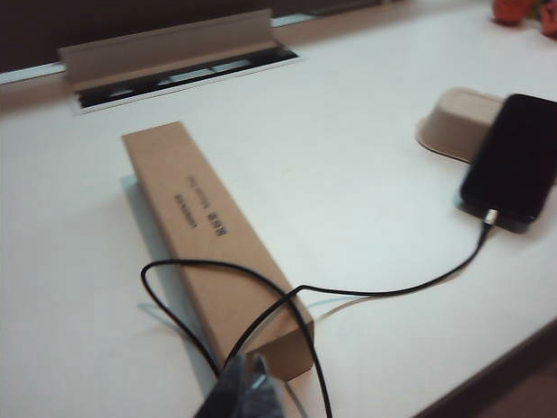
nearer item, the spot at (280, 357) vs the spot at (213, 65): The spot at (280, 357)
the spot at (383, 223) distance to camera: 442mm
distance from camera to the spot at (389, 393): 310mm
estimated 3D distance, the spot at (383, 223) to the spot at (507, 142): 174mm
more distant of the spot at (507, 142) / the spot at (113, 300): The spot at (507, 142)
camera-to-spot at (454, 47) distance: 778mm
